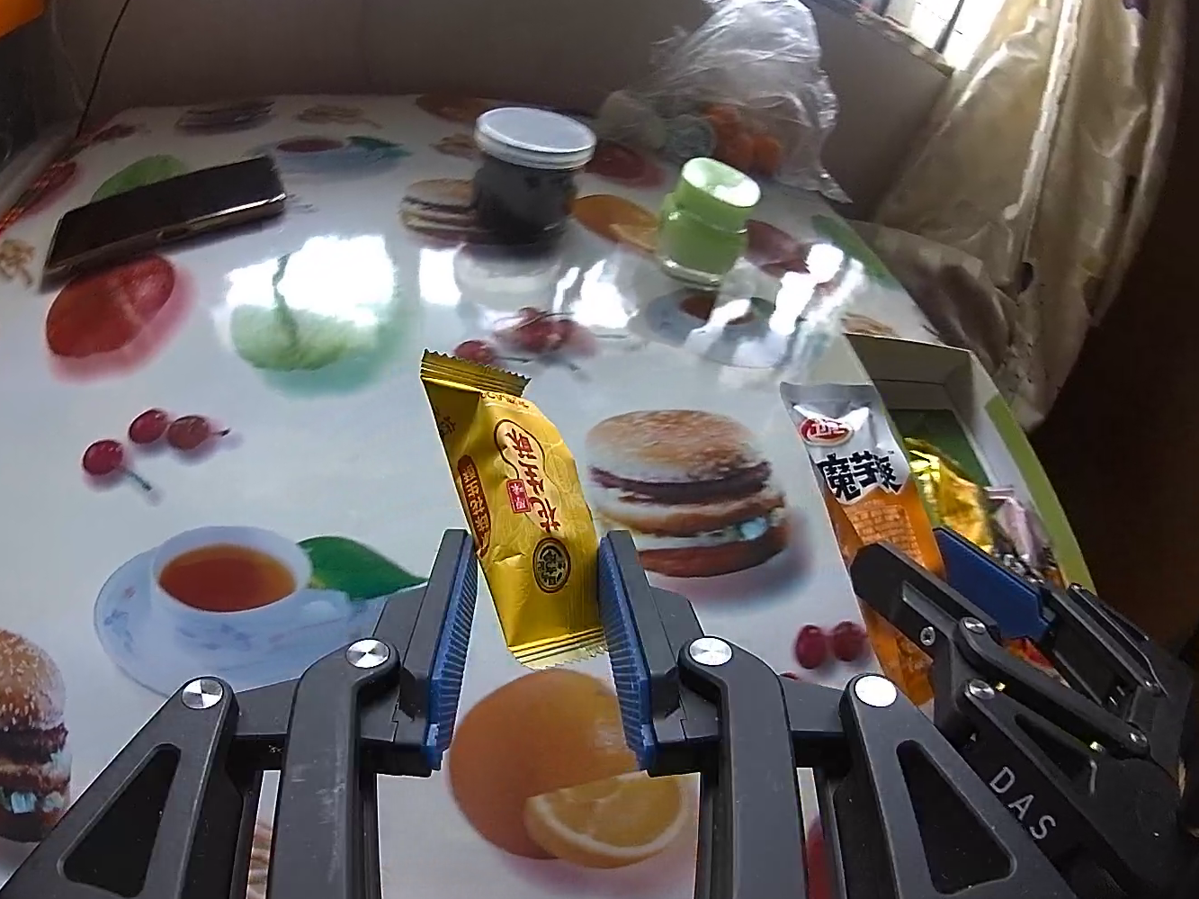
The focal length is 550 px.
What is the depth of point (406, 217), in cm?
31.2
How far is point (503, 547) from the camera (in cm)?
11.2
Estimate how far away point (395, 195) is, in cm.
32.7
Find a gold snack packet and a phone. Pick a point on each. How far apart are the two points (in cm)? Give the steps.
Gold snack packet: at (513, 467), depth ~ 11.9 cm
Phone: at (198, 202), depth ~ 27.6 cm
Offset across the image ~ 24.1 cm
Depth offset = 27.6 - 11.9 = 15.7 cm
Straight-line distance = sqrt(offset across the image**2 + depth offset**2) = sqrt(24.1**2 + 15.7**2) = 28.8 cm
